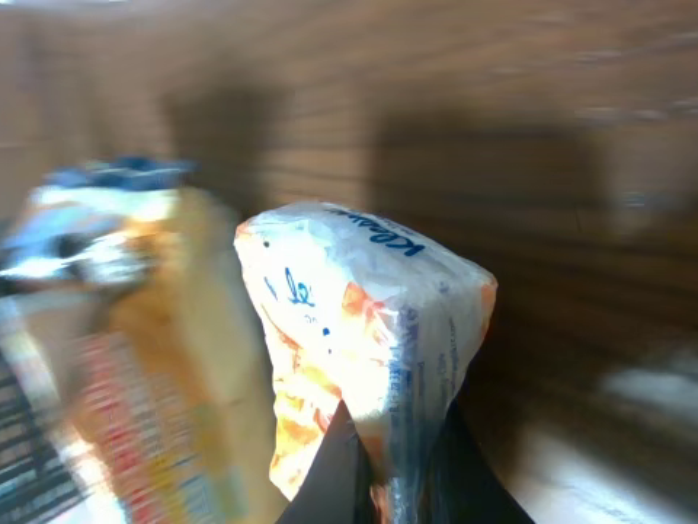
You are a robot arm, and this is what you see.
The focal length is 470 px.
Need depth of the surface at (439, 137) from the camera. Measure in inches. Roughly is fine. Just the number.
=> 4
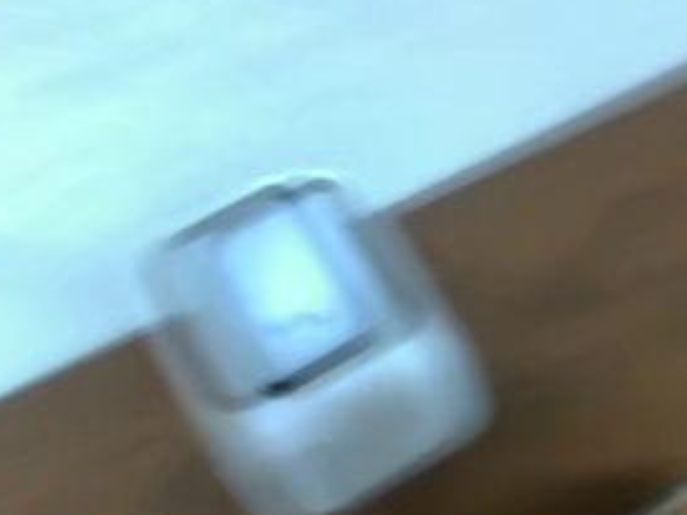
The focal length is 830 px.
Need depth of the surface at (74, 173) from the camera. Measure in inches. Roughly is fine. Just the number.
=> 15
